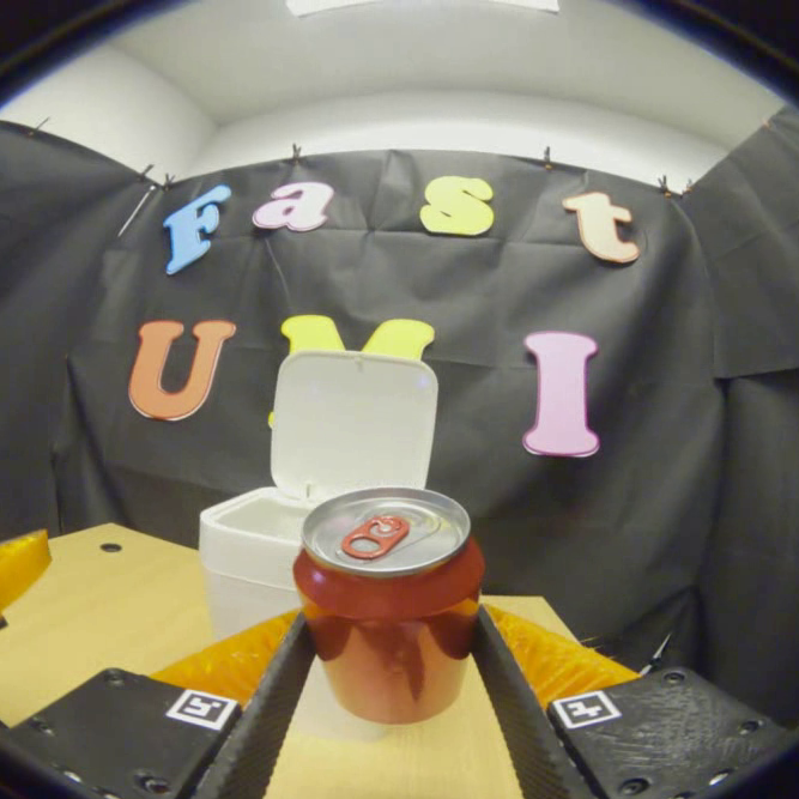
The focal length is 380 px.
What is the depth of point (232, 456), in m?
0.829
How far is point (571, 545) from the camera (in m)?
0.745
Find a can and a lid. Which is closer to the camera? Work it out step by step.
Can: at (389, 561), depth ≈ 9.9 cm
Lid: at (352, 433), depth ≈ 45.0 cm
Compare the depths: 9.9 < 45.0
Closer to the camera: can
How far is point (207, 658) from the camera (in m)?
0.088
